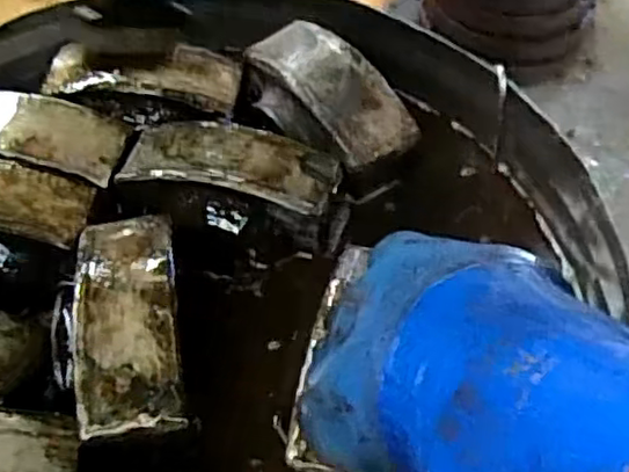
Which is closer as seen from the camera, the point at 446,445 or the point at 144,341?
the point at 446,445

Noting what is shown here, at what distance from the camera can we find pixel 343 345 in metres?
0.281

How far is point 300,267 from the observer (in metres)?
0.535

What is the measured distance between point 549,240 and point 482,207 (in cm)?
5.7

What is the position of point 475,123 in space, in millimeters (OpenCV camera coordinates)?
(132, -92, 609)

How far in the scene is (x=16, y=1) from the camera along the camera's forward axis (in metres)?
1.407

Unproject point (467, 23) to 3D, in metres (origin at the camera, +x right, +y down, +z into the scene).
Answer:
(0.224, -0.311, 1.089)

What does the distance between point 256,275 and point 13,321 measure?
166 millimetres

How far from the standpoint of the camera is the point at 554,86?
1.163 m

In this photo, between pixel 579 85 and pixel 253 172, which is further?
pixel 579 85

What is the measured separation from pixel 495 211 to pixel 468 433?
0.394 m

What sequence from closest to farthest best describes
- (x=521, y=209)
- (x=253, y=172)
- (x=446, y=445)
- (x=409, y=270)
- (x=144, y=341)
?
(x=446, y=445), (x=409, y=270), (x=144, y=341), (x=253, y=172), (x=521, y=209)

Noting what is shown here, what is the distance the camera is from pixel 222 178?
1.665 ft

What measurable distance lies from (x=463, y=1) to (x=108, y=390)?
2.778ft

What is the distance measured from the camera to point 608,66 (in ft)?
3.910

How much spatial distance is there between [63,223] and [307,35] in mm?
247

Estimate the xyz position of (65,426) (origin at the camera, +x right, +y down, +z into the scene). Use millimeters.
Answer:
(-142, 108, 413)

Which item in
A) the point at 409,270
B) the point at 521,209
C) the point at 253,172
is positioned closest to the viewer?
the point at 409,270

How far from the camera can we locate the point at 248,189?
0.506m

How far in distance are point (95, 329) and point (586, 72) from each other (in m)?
0.995

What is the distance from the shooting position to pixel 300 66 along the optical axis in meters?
0.575

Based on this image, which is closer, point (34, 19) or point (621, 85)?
point (34, 19)

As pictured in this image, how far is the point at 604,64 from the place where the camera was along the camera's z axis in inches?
47.01
